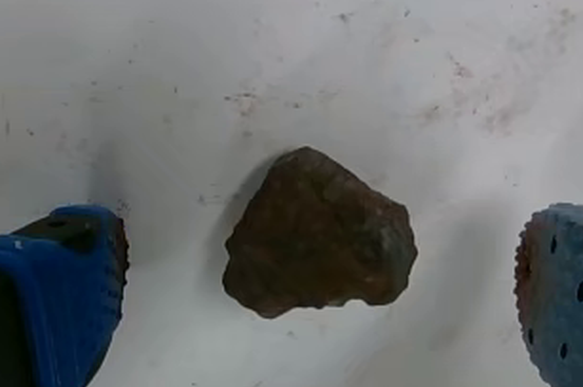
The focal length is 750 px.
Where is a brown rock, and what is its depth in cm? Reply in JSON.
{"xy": [318, 239], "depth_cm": 10.7}
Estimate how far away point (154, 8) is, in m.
0.101
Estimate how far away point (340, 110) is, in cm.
11.3
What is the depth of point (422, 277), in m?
0.132
